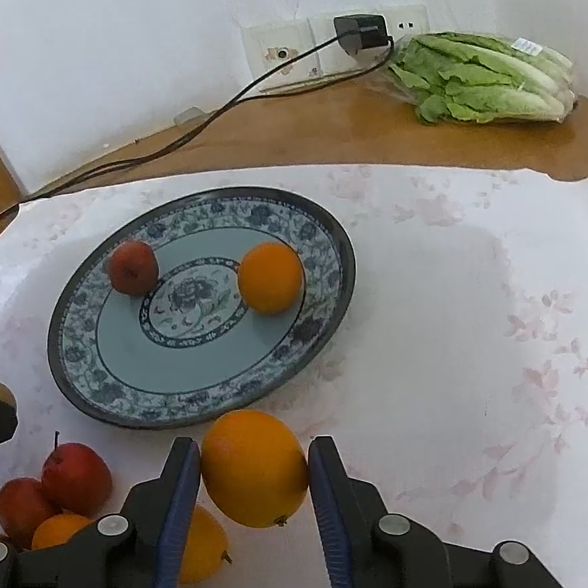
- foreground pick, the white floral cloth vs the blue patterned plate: white floral cloth
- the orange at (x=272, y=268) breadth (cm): 3.2
